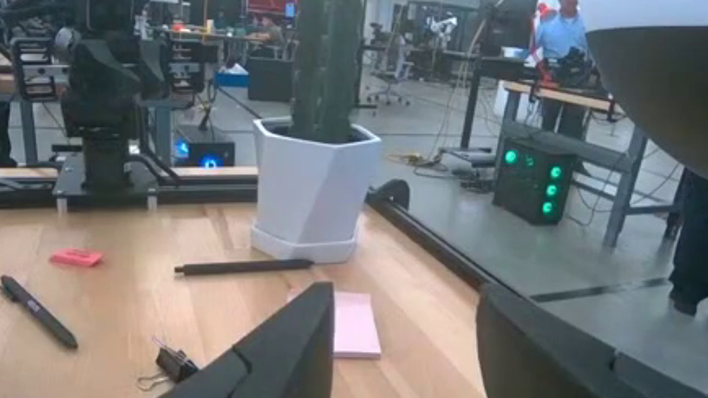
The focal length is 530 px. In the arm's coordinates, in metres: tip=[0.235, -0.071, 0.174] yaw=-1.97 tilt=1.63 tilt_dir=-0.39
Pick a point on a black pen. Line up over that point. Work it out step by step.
Black pen: pixel (15, 292)
Spot straight below the gripper: below the picture
Gap right in the picture ≈ -0.285 m
Gap up in the picture ≈ 0.311 m
Picture right, in the arm's axes = (cos(yaw), sin(yaw)) = (cos(-1.97), sin(-1.97)) = (-0.389, -0.921)
Picture up, in the arm's axes = (-sin(yaw), cos(yaw)) = (0.921, -0.389)
Move = gap right × picture right + gap up × picture up = -0.285 × (-0.389, -0.921) + 0.311 × (0.921, -0.389) = (0.397, 0.142) m
New position = tip + move = (0.235, -0.071) + (0.397, 0.142) = (0.632, 0.071) m
Length of the move = √(0.397² + 0.142²) = 0.422 m
Lined up before the move (within 0.02 m)? 0.422 ≥ 0.02, so no
